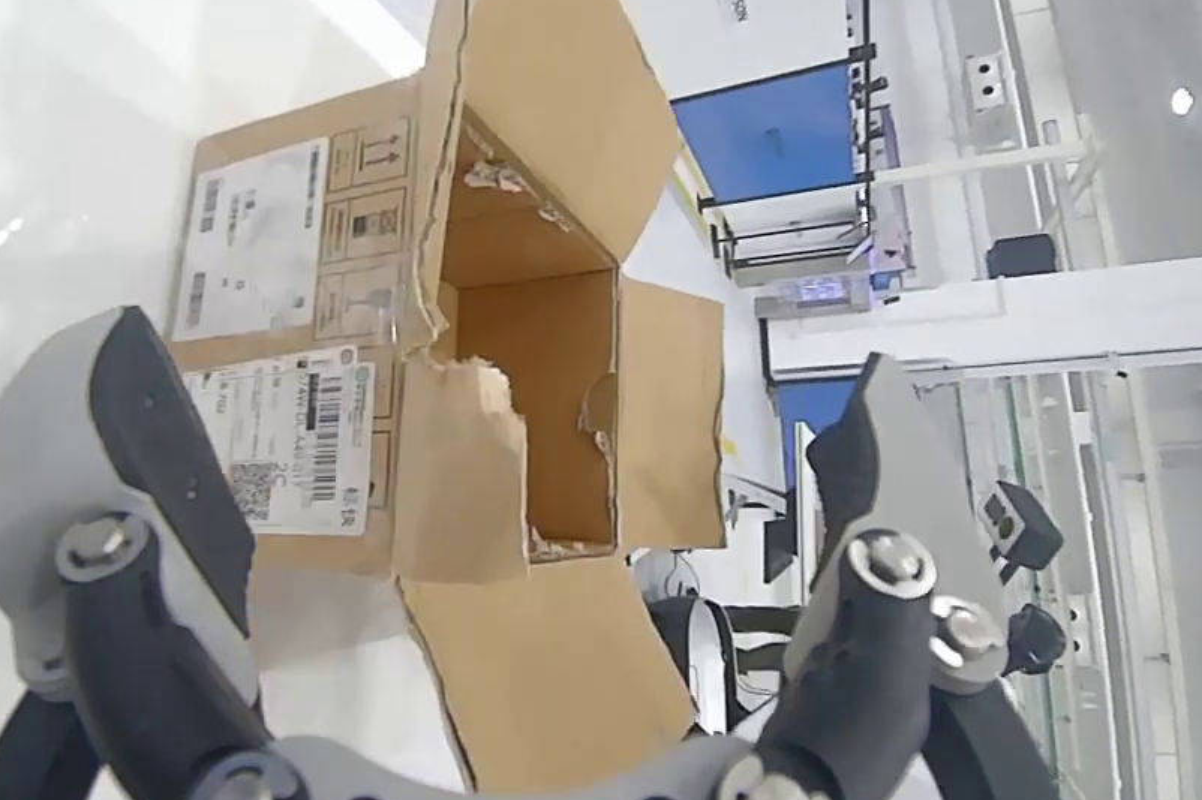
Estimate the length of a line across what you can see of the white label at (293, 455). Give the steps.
Actual size ≈ 8.4 cm
Endpoints: (277, 358), (306, 534)
Size in pixels = √((306 − 277)² + (534 − 358)²) = 178 px
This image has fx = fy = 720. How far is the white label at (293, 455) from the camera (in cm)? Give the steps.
Depth = focal length × actual size ÷ size in pixels = 720 × 8.4 ÷ 178 = 34.0 cm
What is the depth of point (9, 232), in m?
0.321
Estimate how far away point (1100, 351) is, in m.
5.767
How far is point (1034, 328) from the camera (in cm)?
603.9
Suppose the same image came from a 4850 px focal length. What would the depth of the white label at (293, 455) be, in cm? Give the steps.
Depth = focal length × actual size ÷ size in pixels = 4850 × 8.4 ÷ 178 = 228.9 cm
